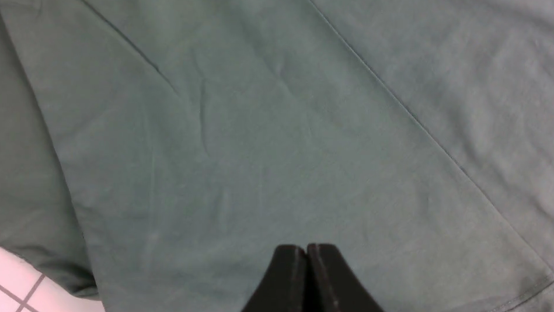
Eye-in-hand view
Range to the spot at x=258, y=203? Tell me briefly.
I'd say 0.311 metres.
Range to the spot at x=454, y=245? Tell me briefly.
I'd say 0.305 metres.
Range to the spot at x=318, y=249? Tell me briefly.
I'd say 0.112 metres.
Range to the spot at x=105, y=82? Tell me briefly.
I'd say 0.326 metres.
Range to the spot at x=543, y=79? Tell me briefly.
I'd say 0.316 metres.
